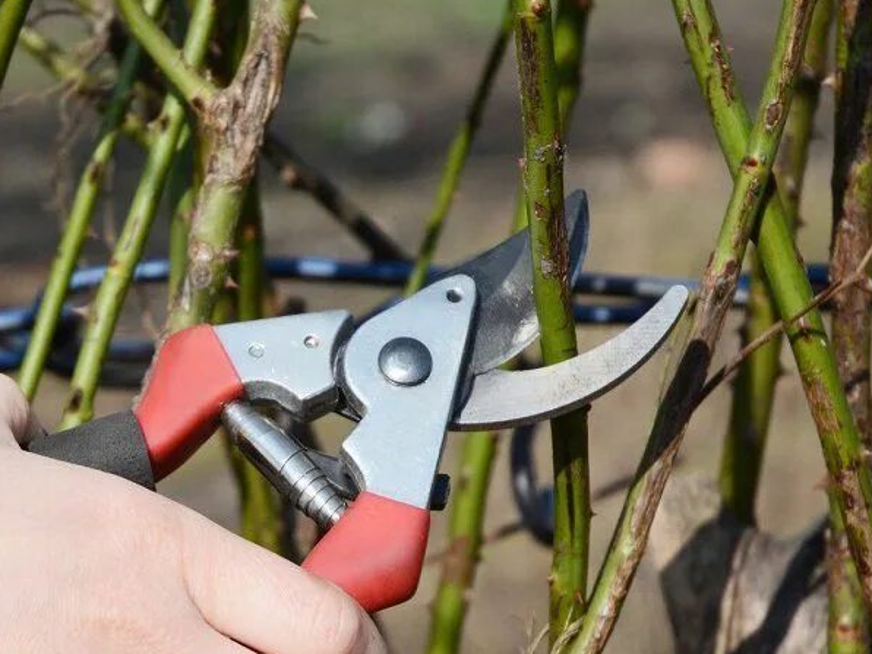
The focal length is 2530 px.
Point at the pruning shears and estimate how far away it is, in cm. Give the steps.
Location: (378, 392)
Edges: (35, 449), (678, 287)
Size in pixels = √((678 − 35)² + (449 − 287)²) = 663 px
Actual size ≈ 14.4 cm
Depth = focal length × actual size ÷ size in pixels = 2530 × 14.4 ÷ 663 = 55.0 cm
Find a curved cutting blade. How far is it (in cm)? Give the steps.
Location: (568, 375)
Edges: (451, 427), (685, 305)
Size in pixels = √((685 − 451)² + (427 − 305)²) = 264 px
Actual size ≈ 5.6 cm
Depth = focal length × actual size ÷ size in pixels = 2530 × 5.6 ÷ 264 = 53.7 cm
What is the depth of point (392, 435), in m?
0.55
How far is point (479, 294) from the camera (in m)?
0.57
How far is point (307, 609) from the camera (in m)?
0.49
